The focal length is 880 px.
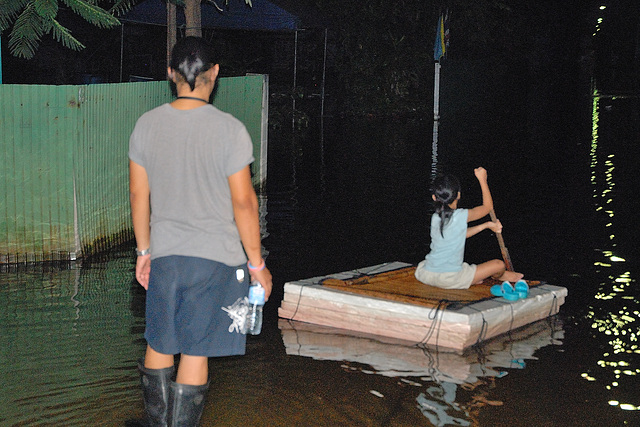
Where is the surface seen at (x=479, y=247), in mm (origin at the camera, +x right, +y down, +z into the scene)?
(1760, 375, 9719)

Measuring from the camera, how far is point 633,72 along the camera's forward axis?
4241cm

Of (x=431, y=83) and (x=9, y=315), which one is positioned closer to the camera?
(x=9, y=315)

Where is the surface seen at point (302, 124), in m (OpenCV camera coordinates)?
(-0.47, -2.41, 23.88)

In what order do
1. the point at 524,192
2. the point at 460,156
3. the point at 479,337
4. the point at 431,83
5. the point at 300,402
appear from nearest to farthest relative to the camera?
the point at 300,402
the point at 479,337
the point at 524,192
the point at 460,156
the point at 431,83

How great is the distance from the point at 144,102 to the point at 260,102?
3.78m

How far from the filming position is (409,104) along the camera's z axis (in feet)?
95.4

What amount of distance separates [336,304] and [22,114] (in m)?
3.55

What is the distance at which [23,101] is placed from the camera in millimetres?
7863

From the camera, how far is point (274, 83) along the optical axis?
82.8ft

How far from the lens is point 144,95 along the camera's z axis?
9.43 metres

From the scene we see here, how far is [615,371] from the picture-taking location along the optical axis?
5.66m

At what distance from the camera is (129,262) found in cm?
851

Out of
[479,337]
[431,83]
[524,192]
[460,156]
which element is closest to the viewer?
[479,337]

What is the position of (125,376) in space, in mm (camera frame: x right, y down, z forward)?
(-1173, 983, 5312)

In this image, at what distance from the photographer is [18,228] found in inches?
318

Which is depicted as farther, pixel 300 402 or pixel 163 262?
pixel 300 402

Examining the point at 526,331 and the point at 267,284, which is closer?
the point at 267,284

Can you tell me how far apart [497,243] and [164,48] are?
590 inches

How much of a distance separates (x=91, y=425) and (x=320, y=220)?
6482mm

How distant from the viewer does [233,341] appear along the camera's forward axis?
4.02 metres

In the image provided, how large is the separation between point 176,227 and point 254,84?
9.15m

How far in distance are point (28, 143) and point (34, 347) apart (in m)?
2.75
